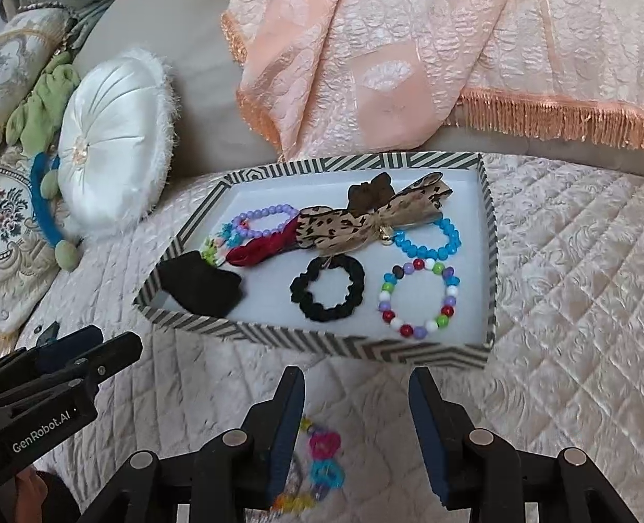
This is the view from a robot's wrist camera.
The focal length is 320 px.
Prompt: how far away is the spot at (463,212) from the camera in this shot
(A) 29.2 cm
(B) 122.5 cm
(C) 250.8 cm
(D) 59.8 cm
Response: (A)

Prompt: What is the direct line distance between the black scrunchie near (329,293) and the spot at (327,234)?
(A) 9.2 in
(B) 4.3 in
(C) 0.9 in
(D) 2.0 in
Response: (D)

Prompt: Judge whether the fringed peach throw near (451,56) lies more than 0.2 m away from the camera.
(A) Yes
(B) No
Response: (A)

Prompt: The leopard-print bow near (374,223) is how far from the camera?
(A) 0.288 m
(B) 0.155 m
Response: (A)

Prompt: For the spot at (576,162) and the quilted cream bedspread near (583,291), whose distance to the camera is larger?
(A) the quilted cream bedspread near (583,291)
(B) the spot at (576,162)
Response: (B)

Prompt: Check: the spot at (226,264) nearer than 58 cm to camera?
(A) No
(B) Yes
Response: (B)

